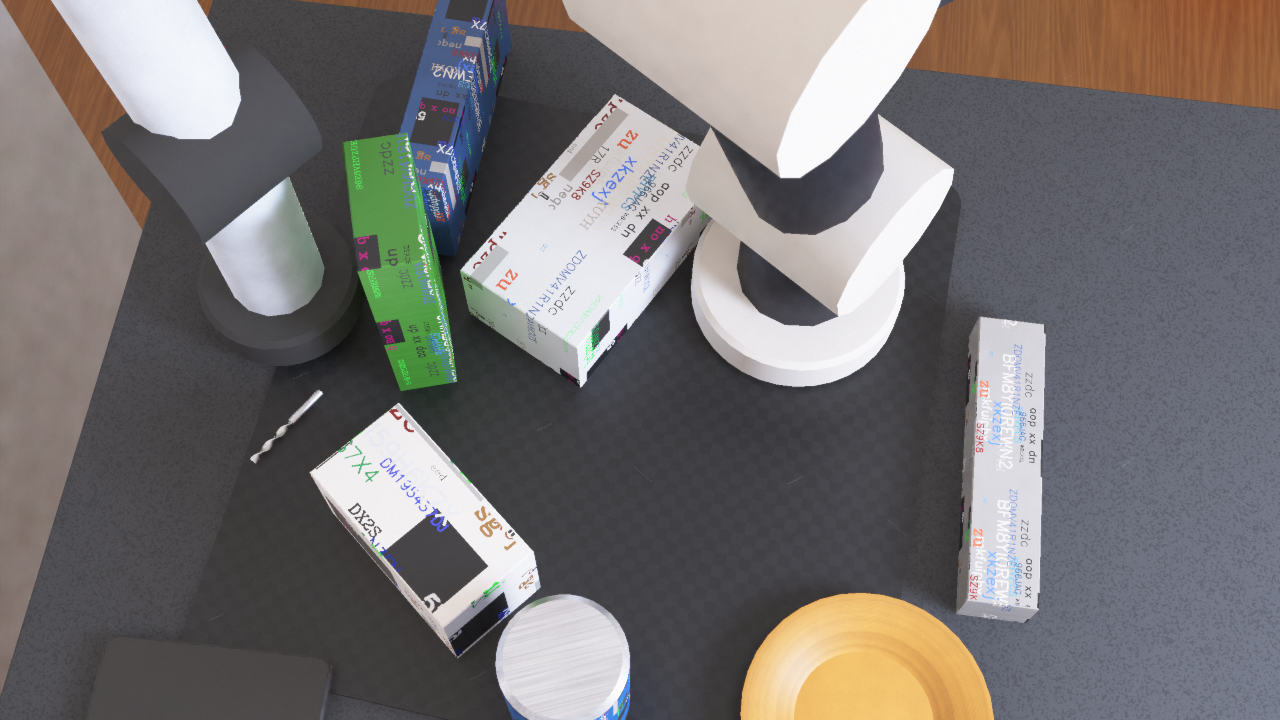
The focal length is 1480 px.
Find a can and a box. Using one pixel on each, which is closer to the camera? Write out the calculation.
Can: pixel (564, 662), depth ≈ 81.0 cm
Box: pixel (589, 242), depth ≈ 96.8 cm
Compare the depths: 81.0 < 96.8
Closer: can
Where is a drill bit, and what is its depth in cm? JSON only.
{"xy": [291, 421], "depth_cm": 98.0}
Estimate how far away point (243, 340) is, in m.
0.97
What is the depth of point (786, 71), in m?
0.56
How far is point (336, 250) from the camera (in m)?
1.00
